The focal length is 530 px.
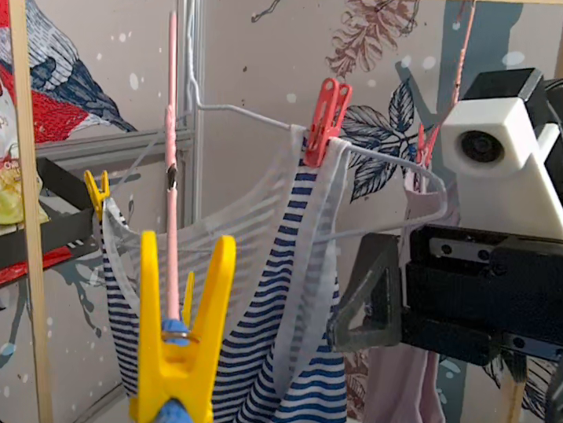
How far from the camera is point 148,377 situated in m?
0.105

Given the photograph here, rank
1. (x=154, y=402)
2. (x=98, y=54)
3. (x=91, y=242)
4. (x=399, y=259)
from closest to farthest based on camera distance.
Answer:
(x=154, y=402) < (x=399, y=259) < (x=91, y=242) < (x=98, y=54)

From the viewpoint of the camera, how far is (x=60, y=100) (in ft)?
2.344

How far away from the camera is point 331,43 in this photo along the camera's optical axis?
896 millimetres

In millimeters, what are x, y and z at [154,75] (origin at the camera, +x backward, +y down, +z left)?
(-910, -223, 226)

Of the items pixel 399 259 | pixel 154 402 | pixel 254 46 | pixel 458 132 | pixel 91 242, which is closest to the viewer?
pixel 154 402

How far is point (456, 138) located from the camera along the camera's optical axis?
0.974 feet

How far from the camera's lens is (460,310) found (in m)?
0.344

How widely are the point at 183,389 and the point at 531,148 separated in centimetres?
23.7

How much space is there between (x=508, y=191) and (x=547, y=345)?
0.080 meters

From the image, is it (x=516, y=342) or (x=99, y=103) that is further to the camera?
(x=99, y=103)

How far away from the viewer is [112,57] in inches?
31.74

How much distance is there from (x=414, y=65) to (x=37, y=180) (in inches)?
24.29

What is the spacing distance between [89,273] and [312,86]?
0.476m

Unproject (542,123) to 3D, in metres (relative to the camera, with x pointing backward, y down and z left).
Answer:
(-0.301, -0.040, -0.123)

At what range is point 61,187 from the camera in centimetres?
61.5

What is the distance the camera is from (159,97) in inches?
36.66

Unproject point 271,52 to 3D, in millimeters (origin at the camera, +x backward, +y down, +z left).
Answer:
(-931, -253, 26)

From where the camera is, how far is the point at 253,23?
0.932 m

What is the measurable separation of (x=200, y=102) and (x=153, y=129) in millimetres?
112

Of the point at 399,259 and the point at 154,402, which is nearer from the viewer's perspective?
the point at 154,402

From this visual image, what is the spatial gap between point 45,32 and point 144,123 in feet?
0.851

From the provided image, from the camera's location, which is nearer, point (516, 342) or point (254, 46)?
point (516, 342)
